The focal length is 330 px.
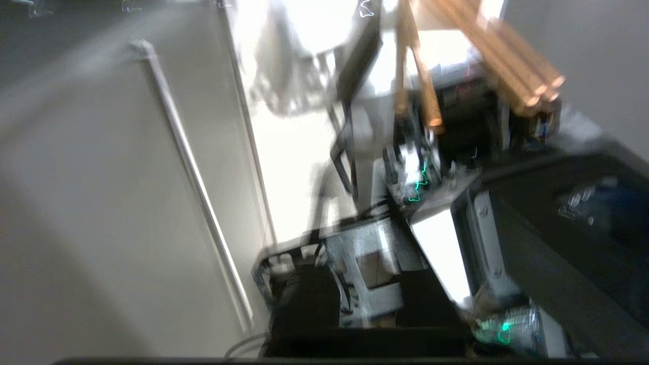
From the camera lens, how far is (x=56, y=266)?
0.251 meters

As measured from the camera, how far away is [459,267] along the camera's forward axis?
1.383 feet

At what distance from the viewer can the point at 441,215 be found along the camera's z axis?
0.399 metres

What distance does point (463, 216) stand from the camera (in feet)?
1.295

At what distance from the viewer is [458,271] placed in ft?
1.391

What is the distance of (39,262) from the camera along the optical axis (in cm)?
23.7
